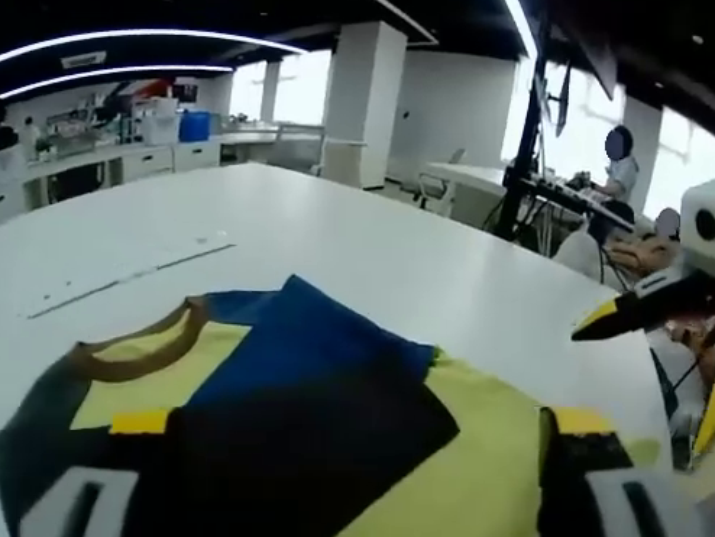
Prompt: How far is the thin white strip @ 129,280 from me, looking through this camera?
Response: 279 millimetres

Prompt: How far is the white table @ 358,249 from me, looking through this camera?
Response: 428 millimetres

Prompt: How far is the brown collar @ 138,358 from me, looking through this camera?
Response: 180 millimetres

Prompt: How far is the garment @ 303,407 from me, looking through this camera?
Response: 177 millimetres

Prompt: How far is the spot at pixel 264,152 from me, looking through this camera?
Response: 2881 millimetres

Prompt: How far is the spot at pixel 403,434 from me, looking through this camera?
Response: 169 millimetres

